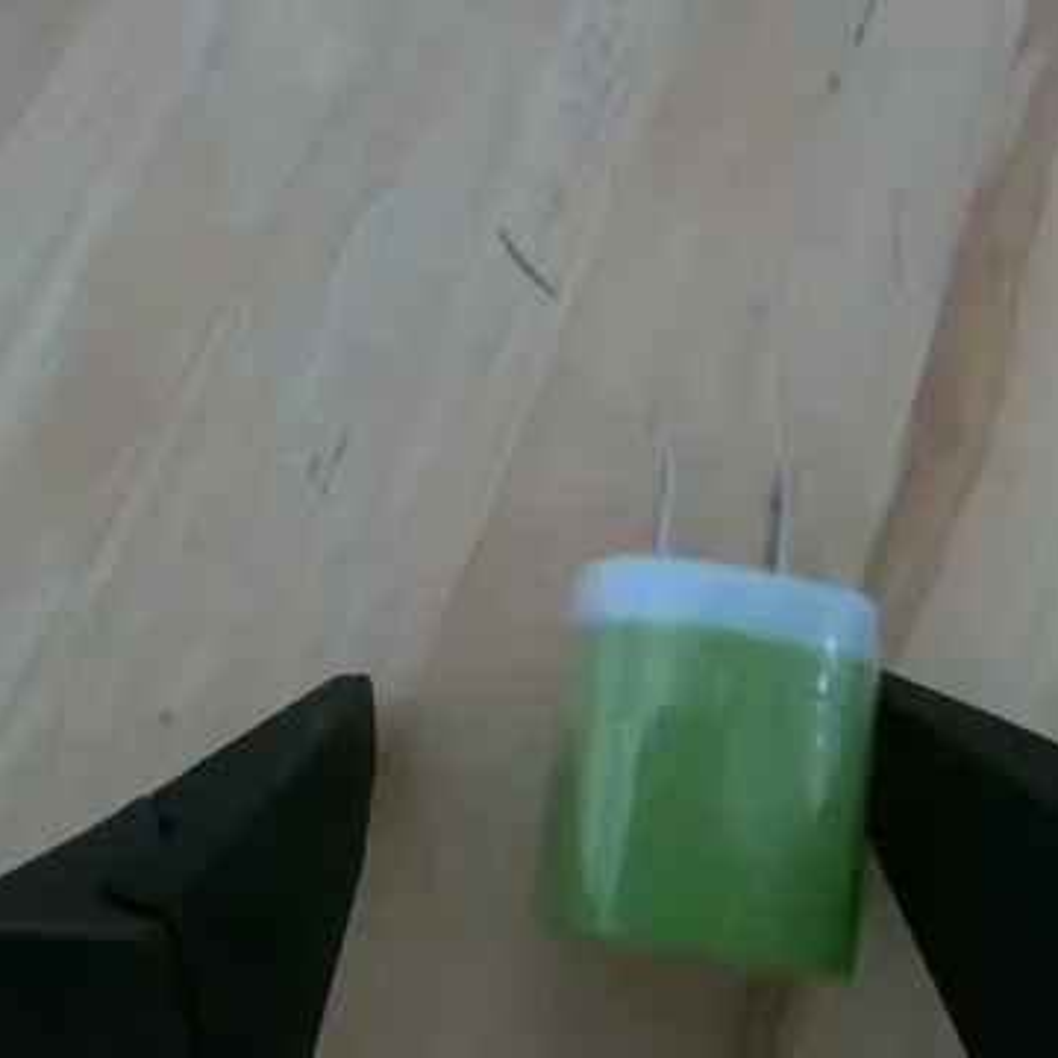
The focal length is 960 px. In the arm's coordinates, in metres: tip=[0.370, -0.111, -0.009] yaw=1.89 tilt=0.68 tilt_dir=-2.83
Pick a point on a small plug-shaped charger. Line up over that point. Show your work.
Small plug-shaped charger: at (715, 756)
Going straight down, the gripper lands at: (607, 705)
Gap right in the image: about 0.009 m
Gap up in the image: about -0.007 m
Image right, in the arm's axes = (cos(yaw), sin(yaw)) = (cos(1.89), sin(1.89)) = (-0.314, 0.949)
Image up, in the arm's axes = (-sin(yaw), cos(yaw)) = (-0.949, -0.314)
Move = gap right * image right + gap up * image up = 0.009 * (-0.314, 0.949) + (-0.007) * (-0.949, -0.314) = (0.004, 0.011) m
Goal = tip + move = (0.370, -0.111) + (0.004, 0.011) = (0.374, -0.100) m
Length of the move = sqrt(0.004^2 + 0.011^2) = 0.012 m
Lined up before moving (within 0.02 m)? 0.012 < 0.02, so yes
